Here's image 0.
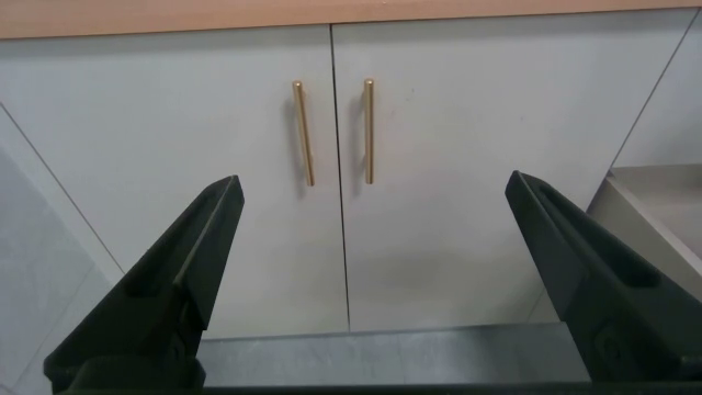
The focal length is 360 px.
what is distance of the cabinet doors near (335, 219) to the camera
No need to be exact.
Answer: About 54 centimetres from the camera.
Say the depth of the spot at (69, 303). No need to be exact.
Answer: It's about 55 centimetres away.
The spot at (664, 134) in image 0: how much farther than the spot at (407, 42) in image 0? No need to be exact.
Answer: The spot at (664, 134) in image 0 is farther by 9 centimetres.
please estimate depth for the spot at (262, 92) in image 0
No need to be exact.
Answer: That's 40 centimetres.
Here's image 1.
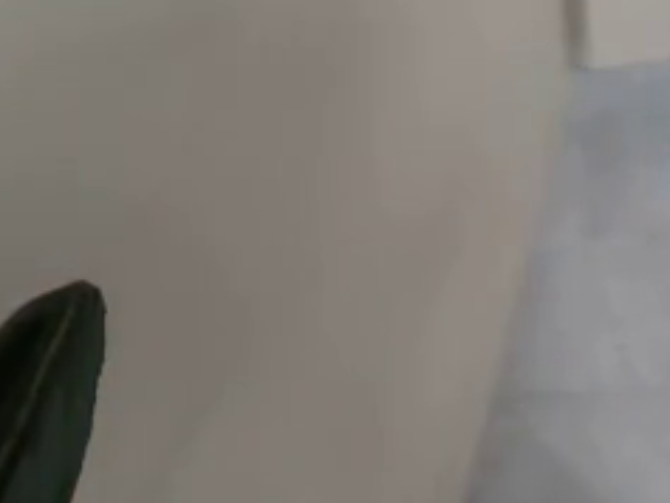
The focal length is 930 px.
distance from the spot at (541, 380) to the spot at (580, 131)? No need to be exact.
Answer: Estimated: 21 centimetres.
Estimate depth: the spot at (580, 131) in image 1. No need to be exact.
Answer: Somewhere near 78 centimetres.
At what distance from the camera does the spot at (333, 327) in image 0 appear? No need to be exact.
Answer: Depth: 76 centimetres.
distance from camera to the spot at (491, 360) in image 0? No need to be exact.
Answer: That's 84 centimetres.
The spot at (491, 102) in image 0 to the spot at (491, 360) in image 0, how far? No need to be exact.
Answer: Around 67 centimetres, point to point.
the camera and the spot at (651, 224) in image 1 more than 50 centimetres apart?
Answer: Yes
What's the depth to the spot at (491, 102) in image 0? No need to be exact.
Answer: I'd say 42 centimetres.
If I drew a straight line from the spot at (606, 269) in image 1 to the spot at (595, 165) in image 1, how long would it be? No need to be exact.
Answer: Around 9 centimetres, point to point.
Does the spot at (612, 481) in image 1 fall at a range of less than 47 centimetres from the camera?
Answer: No
